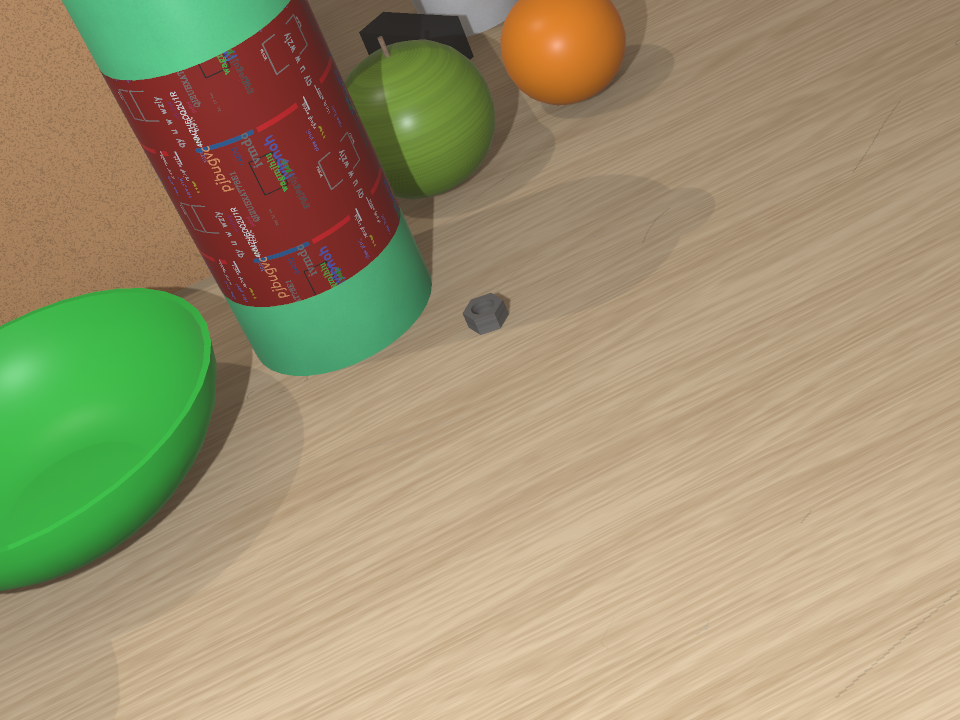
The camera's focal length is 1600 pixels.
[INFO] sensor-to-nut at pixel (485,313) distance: 68 centimetres
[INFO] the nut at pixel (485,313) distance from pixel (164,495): 16 centimetres
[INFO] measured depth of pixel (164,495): 63 centimetres
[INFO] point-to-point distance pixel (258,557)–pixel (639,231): 22 centimetres
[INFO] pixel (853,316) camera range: 61 centimetres
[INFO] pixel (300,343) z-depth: 70 centimetres
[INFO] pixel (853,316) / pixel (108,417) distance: 33 centimetres
